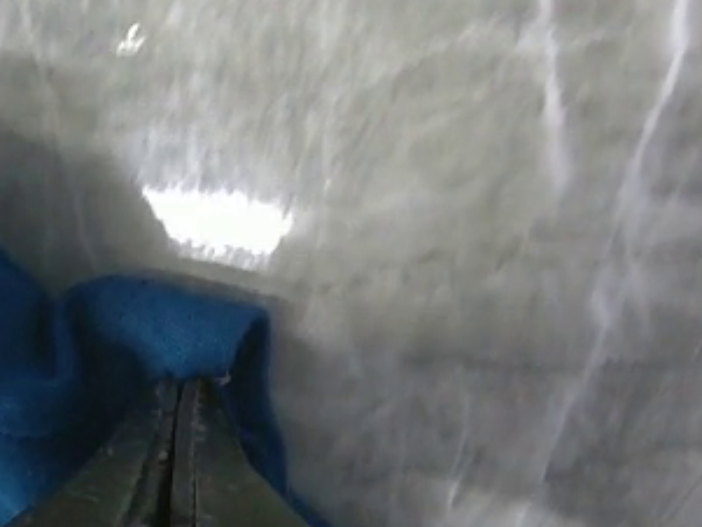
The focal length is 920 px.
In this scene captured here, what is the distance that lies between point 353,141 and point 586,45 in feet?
0.106

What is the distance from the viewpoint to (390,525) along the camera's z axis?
0.154m

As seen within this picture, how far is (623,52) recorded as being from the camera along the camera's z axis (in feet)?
0.386

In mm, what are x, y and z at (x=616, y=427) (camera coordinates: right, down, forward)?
(37, 24, 137)

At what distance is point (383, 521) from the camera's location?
15.3 centimetres

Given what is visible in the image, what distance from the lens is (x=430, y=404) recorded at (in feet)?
0.469

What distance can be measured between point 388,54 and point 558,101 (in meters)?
0.023

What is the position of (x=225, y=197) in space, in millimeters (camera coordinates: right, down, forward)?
(-19, -10, 138)

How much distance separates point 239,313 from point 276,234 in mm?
14

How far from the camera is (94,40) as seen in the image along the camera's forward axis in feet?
0.438

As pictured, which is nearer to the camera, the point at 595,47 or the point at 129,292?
the point at 595,47

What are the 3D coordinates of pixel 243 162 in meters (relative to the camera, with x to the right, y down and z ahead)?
(-0.016, -0.015, 0.135)

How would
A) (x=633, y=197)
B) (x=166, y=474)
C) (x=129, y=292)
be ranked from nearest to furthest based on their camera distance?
(x=166, y=474) → (x=633, y=197) → (x=129, y=292)

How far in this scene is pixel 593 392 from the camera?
0.136 meters

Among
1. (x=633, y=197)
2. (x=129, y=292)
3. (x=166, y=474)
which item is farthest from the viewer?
(x=129, y=292)

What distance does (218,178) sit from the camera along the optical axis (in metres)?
0.137

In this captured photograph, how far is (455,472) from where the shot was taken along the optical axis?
146 mm

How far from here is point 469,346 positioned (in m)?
0.138

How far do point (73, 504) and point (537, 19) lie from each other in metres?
0.080

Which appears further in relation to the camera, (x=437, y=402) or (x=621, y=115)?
(x=437, y=402)

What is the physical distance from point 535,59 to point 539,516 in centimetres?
7.0
